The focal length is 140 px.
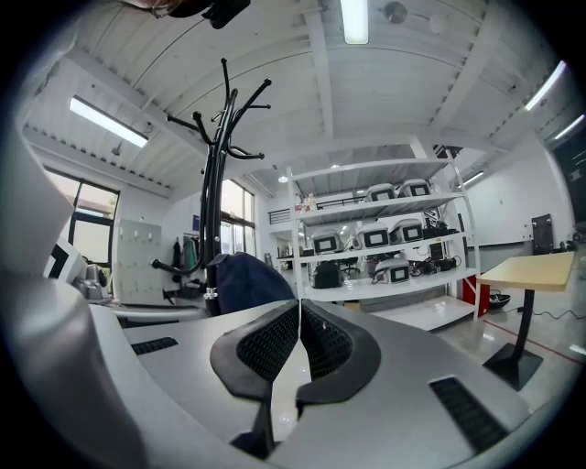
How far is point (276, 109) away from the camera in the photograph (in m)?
1.411

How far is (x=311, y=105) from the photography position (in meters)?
1.396

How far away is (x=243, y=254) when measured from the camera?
0.214 metres

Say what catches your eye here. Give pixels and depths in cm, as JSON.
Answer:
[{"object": "coat stand", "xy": [216, 184], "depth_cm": 29.5}, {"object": "cap", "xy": [247, 279], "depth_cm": 19.1}]

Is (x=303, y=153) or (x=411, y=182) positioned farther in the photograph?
(x=303, y=153)

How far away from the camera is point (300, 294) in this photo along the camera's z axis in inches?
46.55

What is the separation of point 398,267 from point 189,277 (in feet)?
13.837

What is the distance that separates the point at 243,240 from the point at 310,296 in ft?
17.417

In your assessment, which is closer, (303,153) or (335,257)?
(335,257)

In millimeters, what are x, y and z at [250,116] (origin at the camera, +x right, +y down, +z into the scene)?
(-646, -1555, 1454)

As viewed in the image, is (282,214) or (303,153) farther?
(282,214)

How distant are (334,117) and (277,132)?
863 mm

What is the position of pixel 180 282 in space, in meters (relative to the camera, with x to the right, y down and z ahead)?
(-2.863, 1.178, 2.647)

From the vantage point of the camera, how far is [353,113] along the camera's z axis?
4.935ft

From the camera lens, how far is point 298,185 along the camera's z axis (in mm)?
1520

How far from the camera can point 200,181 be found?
7.865ft

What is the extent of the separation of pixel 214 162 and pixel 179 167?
2.938 metres

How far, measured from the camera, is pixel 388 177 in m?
1.417
